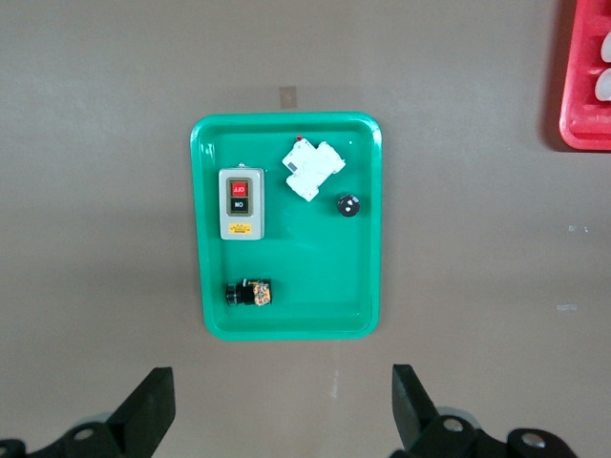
distance from camera to pixel 353,177 in mm? Just the number.
Answer:
540
How distant is pixel 407,142 from pixel 349,58 in mm? Just the number.
Answer:
142
What's nearer the camera in this picture, pixel 229,45 or pixel 363,409?
Answer:
pixel 229,45
Next, the distance between pixel 353,177 and pixel 495,316. I need it in mm. Just the number.
Answer:
317
Pixel 349,58 is how far from the camera in mm? Just the number.
Answer:
509
Work out how far pixel 174,271 is from the camera's viewpoint. I need it in mm. Just the number.
Answer:
573
Quick one: depth of pixel 495,316 in mm? Just the number.
Answer:
584
Estimate how far from the lens pixel 407,142 is. I need it in mm. Just the number.
Answer:
532
